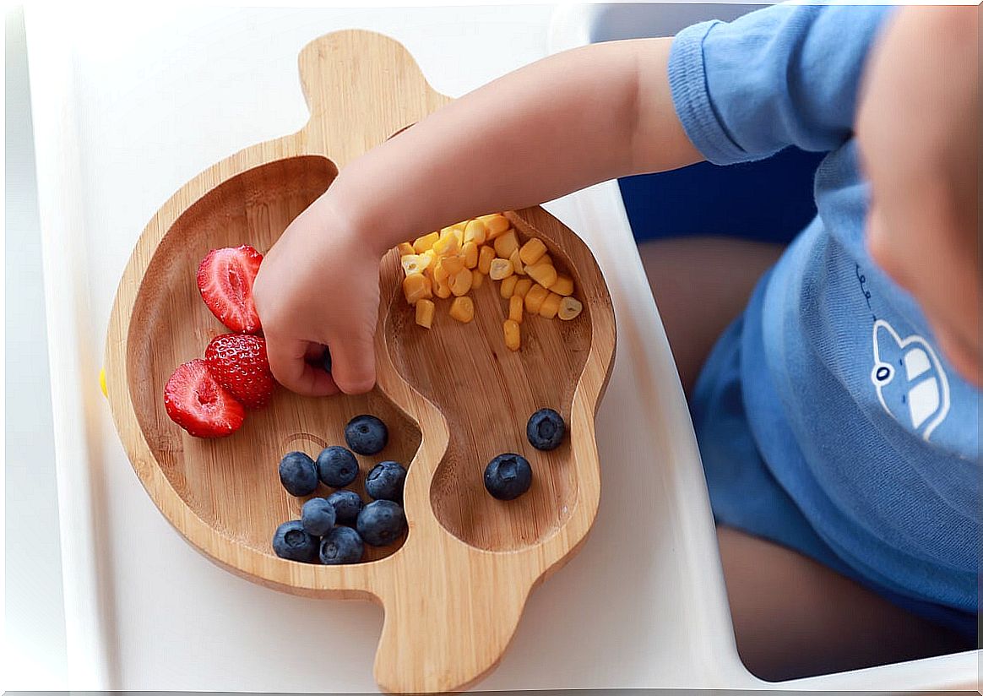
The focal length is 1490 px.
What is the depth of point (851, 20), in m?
0.462
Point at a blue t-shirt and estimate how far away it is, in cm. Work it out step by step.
Location: (837, 319)
Opposite edges: (748, 15), (915, 600)
Apparent size = sqrt((915 - 748)^2 + (600 - 15)^2) = 608 px
Physical size: about 21.9 cm
Depth = focal length * physical size / apparent size = 1490 * 21.9 / 608 = 53.7 cm
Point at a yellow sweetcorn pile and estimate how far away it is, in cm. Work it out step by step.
Location: (478, 260)
Opposite edges: (399, 258), (572, 290)
Apparent size = sqrt((572 - 399)^2 + (290 - 258)^2) = 176 px
Physical size: about 6.4 cm
Depth = focal length * physical size / apparent size = 1490 * 6.4 / 176 = 54.2 cm
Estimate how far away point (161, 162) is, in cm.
56.4
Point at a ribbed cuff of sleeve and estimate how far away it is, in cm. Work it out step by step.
Location: (699, 97)
Opposite edges: (681, 31), (718, 163)
Apparent size = sqrt((718 - 681)^2 + (163 - 31)^2) = 137 px
Physical size: about 4.5 cm
Depth = focal length * physical size / apparent size = 1490 * 4.5 / 137 = 48.9 cm
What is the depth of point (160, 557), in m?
0.512
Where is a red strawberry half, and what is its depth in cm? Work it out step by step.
Location: (231, 286)
Opposite edges: (225, 247), (238, 330)
Apparent size = sqrt((238 - 225)^2 + (330 - 247)^2) = 84 px
Physical size: about 3.0 cm
Depth = focal length * physical size / apparent size = 1490 * 3.0 / 84 = 53.2 cm
